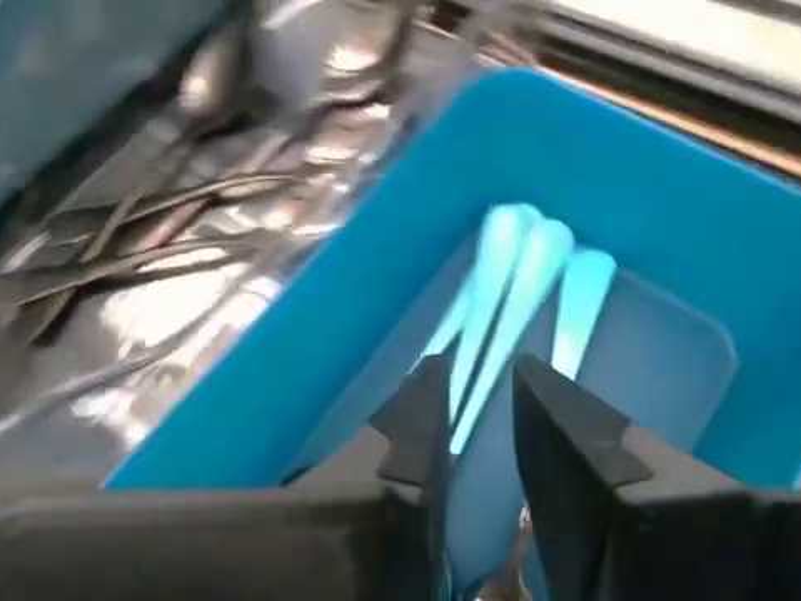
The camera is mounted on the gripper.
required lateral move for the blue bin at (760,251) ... Right
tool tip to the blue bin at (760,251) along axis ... 6.2 cm
